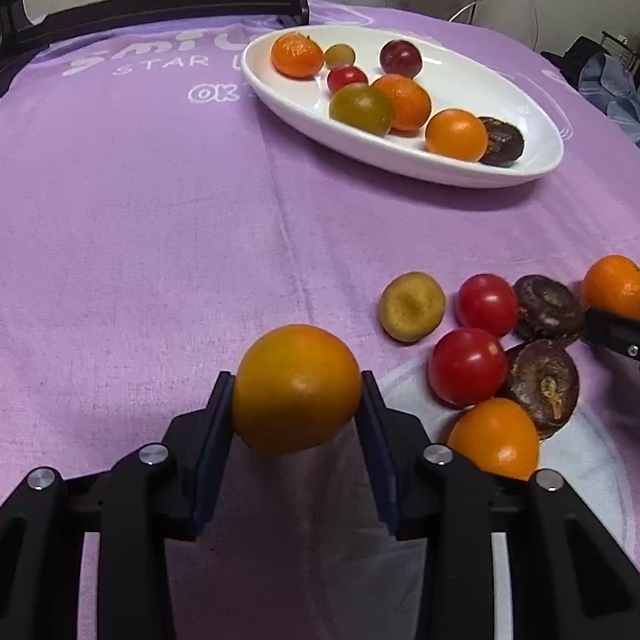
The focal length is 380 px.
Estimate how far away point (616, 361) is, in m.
0.152
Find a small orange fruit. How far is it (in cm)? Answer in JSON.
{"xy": [297, 387], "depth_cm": 9.6}
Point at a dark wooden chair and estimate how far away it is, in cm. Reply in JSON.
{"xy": [150, 7], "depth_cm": 31.5}
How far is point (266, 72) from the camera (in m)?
0.261
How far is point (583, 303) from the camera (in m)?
0.158
